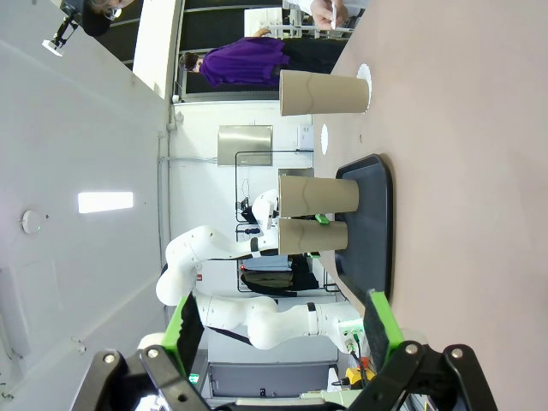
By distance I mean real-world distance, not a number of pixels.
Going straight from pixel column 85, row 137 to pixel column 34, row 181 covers 2.5 feet.
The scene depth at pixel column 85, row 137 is 7.4 feet.
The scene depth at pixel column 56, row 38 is 1.5 feet.
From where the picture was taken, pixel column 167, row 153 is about 13.8 feet away.
